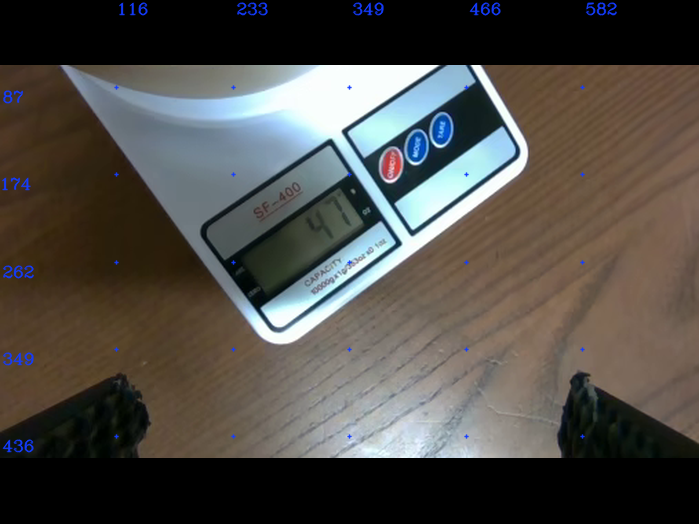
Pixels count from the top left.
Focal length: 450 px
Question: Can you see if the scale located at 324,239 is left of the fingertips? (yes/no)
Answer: Yes.

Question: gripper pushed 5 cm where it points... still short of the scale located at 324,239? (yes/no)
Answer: Yes.

